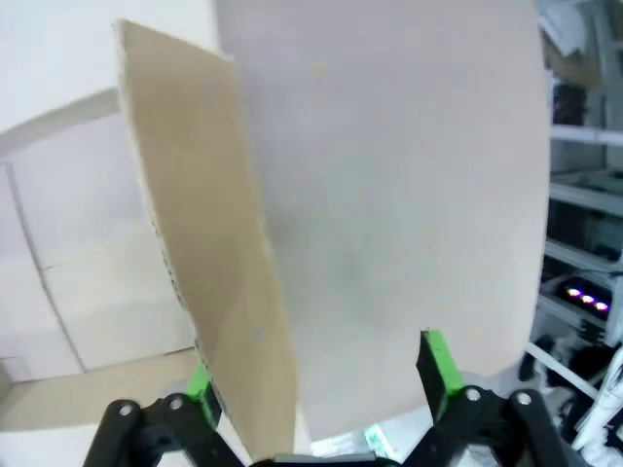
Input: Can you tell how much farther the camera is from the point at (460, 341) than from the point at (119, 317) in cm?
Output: 13.3
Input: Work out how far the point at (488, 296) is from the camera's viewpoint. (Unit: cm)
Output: 43.9
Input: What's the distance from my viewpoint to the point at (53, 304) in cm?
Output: 29.1
